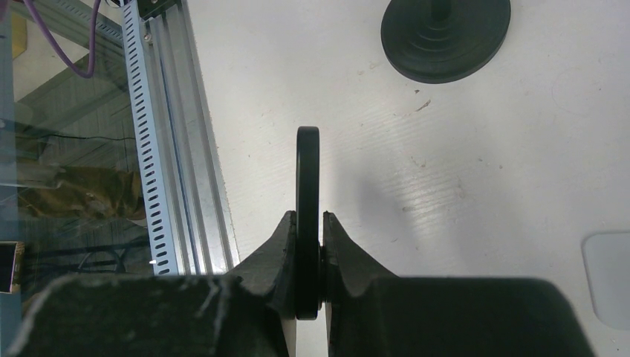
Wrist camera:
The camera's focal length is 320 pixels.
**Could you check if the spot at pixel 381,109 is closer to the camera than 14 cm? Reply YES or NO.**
NO

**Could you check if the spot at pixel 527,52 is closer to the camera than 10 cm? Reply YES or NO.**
NO

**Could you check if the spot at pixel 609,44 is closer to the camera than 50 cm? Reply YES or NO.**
YES

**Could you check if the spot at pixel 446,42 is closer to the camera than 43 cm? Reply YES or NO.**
YES

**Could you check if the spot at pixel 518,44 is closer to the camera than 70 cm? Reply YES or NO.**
YES

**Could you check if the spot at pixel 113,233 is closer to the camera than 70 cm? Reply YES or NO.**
NO

